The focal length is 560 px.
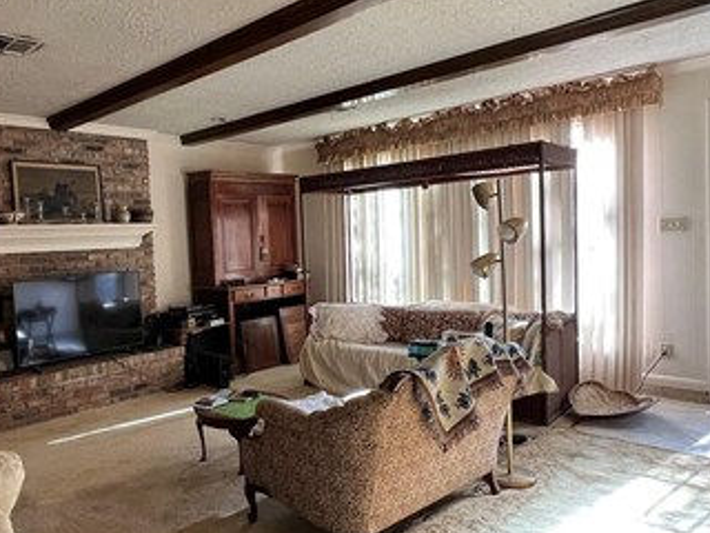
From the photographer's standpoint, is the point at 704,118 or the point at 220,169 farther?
the point at 220,169

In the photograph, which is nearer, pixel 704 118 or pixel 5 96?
pixel 5 96

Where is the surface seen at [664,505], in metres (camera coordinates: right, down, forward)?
(1.44, 1.18, 3.21)

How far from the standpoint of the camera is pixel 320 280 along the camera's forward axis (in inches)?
279

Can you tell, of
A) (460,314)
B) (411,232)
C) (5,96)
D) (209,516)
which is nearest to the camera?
(209,516)

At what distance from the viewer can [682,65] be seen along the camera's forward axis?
5.08m

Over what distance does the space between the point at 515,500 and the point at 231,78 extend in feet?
10.5

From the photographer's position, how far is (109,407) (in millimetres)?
4689

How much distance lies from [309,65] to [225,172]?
2456 millimetres

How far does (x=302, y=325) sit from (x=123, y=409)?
252 centimetres

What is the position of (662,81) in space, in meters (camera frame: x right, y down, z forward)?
(2.26, -1.44, 5.14)

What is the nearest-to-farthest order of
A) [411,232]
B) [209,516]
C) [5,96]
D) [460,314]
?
[209,516]
[5,96]
[460,314]
[411,232]

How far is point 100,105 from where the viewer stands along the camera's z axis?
4.12 meters

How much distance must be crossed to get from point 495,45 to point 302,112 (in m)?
1.73

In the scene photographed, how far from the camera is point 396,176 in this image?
15.9 ft

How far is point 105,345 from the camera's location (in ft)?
15.9

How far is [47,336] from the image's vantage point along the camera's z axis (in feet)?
14.4

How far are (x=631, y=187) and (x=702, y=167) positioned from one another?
0.45 meters

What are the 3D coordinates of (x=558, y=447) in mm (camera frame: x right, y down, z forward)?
(1200, 1160, 3985)

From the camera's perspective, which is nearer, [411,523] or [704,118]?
[411,523]

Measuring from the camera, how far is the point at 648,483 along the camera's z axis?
3466 mm

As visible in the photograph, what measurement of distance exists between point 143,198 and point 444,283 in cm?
318

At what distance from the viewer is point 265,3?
2828 mm
